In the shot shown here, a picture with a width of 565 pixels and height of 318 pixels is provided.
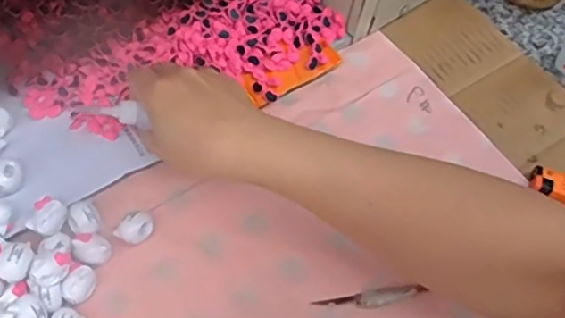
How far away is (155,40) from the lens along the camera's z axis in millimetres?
505

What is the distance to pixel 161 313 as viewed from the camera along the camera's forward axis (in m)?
0.41

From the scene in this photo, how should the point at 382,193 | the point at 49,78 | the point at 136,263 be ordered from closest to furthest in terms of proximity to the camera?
the point at 382,193, the point at 136,263, the point at 49,78

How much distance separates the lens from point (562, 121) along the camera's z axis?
543 millimetres

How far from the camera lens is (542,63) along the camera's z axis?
0.59 metres

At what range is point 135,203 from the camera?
1.456ft

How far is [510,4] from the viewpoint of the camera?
61.9cm

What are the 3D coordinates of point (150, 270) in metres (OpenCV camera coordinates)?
(-0.093, 0.078, 0.426)

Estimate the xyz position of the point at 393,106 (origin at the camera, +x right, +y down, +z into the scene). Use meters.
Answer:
(0.094, -0.045, 0.535)

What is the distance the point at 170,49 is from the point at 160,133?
0.12m

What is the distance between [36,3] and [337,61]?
0.862 feet

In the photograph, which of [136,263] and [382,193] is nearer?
[382,193]

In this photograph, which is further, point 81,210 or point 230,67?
point 230,67

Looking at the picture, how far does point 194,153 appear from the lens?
1.333 ft

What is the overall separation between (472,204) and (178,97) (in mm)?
193

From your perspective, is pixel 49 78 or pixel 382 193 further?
pixel 49 78

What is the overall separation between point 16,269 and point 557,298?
12.40 inches

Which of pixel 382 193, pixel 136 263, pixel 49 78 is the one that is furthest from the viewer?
pixel 49 78

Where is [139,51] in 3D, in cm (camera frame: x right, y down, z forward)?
(-11.9, -8.9, 50.1)

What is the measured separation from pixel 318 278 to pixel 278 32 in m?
0.21

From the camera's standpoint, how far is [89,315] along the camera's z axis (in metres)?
0.41

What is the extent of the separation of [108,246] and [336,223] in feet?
0.51

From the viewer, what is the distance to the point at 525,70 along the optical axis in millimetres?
570
